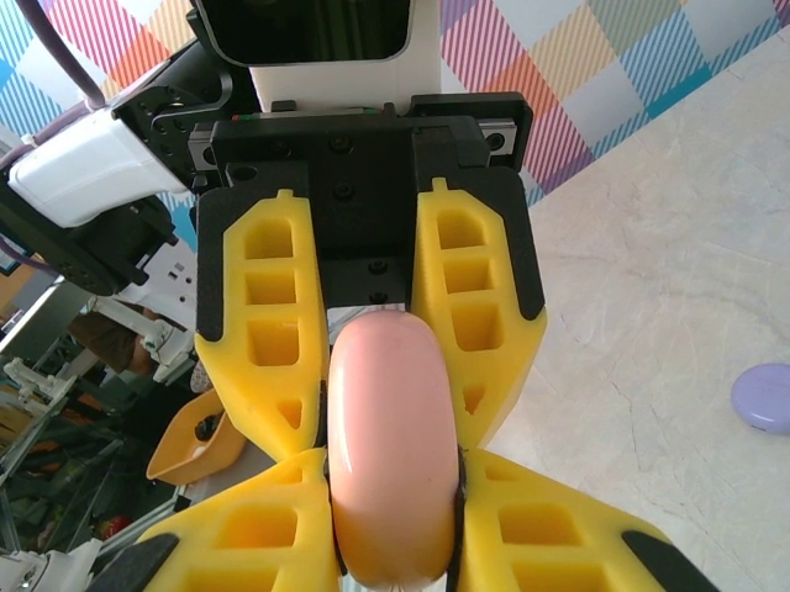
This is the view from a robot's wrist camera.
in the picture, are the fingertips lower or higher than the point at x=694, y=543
higher
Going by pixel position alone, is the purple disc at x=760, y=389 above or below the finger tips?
above
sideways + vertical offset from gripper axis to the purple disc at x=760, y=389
0.25 metres right / 0.13 metres down
